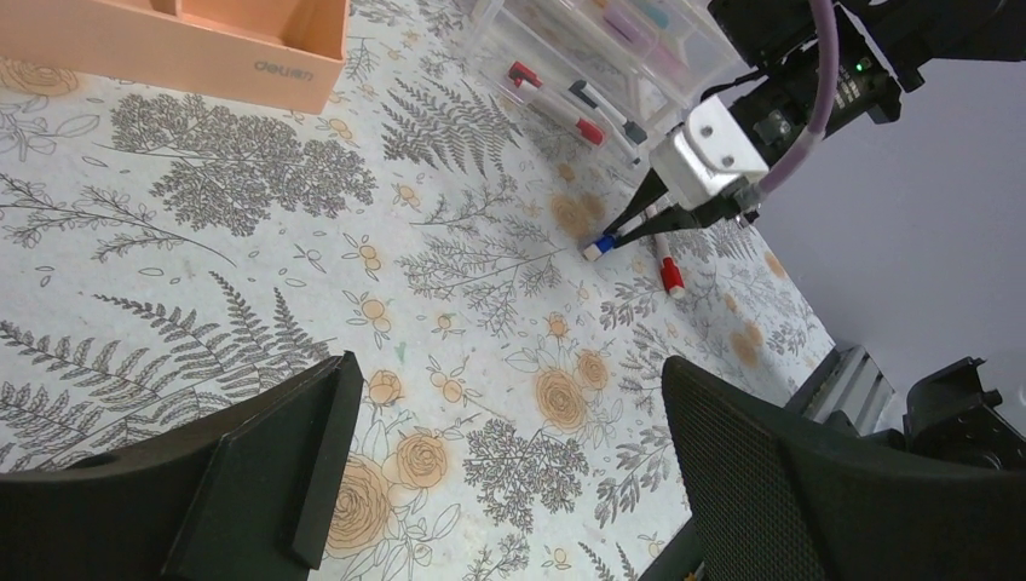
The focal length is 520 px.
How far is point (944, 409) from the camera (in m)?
0.383
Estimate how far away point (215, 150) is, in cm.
26.9
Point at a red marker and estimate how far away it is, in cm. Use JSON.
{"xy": [536, 96], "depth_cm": 47.7}
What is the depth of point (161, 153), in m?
0.250
